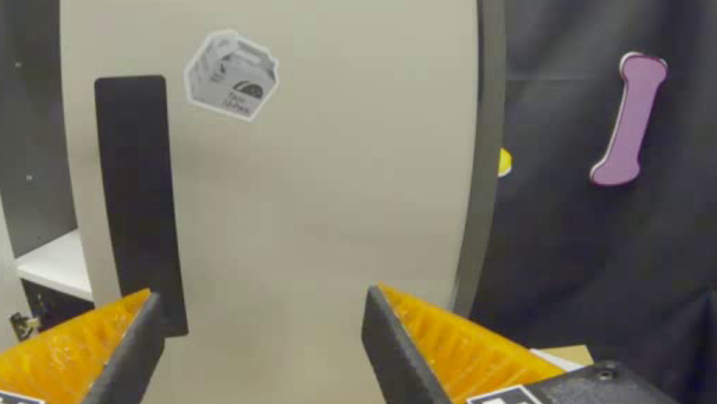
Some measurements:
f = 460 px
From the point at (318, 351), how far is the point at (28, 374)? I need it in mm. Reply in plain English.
Straight-line distance, the point at (318, 351) to the point at (28, 374): 269 millimeters.
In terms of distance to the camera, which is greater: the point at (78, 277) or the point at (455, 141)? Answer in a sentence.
From the camera's viewpoint, the farther of the point at (78, 277) and the point at (455, 141) is the point at (78, 277).
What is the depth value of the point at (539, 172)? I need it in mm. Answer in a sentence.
The point at (539, 172) appears at a camera distance of 845 millimeters.
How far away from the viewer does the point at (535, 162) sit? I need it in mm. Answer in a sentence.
Looking through the camera, the point at (535, 162) is about 840 millimeters away.
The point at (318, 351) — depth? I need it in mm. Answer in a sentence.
From where the picture was taken, the point at (318, 351) is about 334 millimeters away.
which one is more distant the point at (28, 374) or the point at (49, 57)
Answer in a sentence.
As for the point at (28, 374) and the point at (49, 57), the farther away is the point at (49, 57).
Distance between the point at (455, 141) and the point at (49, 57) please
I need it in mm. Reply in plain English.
Straight-line distance, the point at (455, 141) to the point at (49, 57): 466 millimeters.
